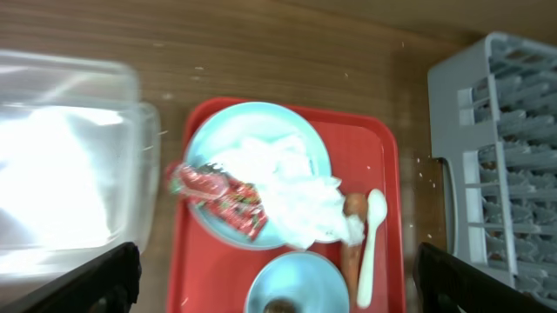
How far does the TCP still need to travel forward to reach the level of the red tray near x=215, y=269 (centimeters)? No need to be exact. Leave out the unit.
Answer: 17
how far left right up down to get on the red tray near x=215, y=269
I need it in centimeters. No need to be exact.
Answer: left: 8; down: 20
Looking at the image, how far left or right of the fingertips is the slim white plastic spoon near x=376, y=198 (centimeters)? No need to be exact.
Answer: right: 14
if the hand moves 15 cm straight ahead, does it still fall short of the slim white plastic spoon near x=376, y=198
Answer: Yes
